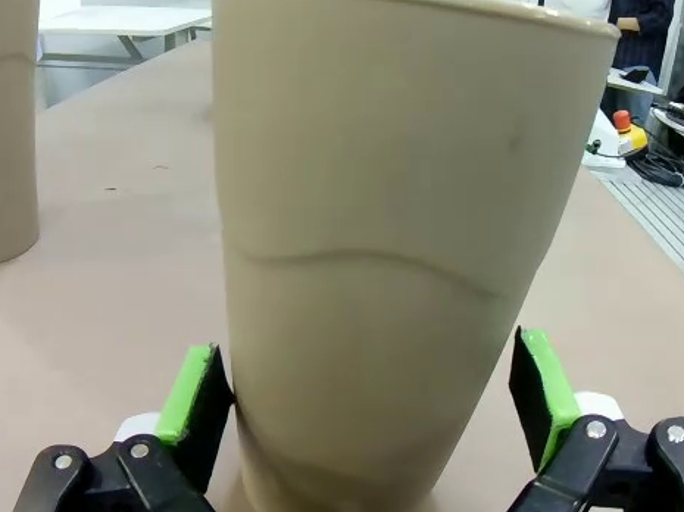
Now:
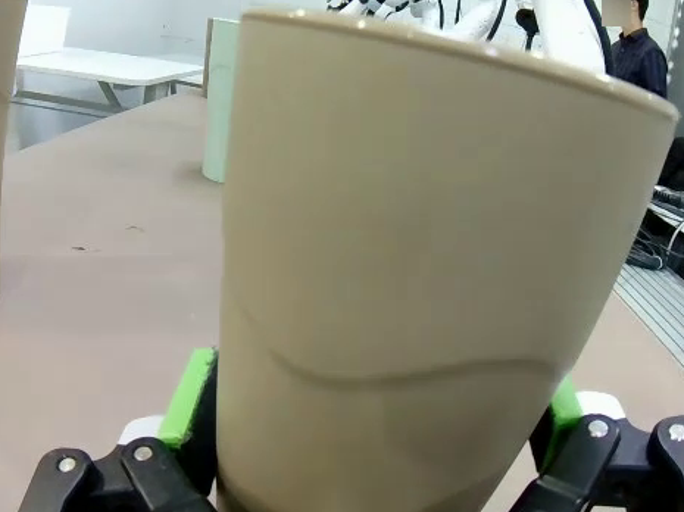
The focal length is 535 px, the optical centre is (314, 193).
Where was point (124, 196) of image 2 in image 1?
[149, 140]
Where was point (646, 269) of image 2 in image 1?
[668, 187]
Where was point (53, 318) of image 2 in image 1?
[90, 251]
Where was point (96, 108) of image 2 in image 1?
[117, 61]
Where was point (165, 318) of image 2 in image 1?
[190, 243]
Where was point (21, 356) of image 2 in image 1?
[63, 286]
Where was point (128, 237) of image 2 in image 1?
[154, 176]
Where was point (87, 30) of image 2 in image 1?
out of view
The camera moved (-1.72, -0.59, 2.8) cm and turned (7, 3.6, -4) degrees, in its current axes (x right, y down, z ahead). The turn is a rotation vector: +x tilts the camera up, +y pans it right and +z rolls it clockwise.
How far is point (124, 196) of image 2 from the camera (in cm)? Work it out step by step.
Same point in image 1: (149, 140)
Lens distortion: too large to triangulate
Depth by eye ≈ 44.0 cm
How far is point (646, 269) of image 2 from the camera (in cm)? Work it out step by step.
Same point in image 1: (668, 187)
Lens distortion: too large to triangulate
Depth by eye ≈ 95.7 cm
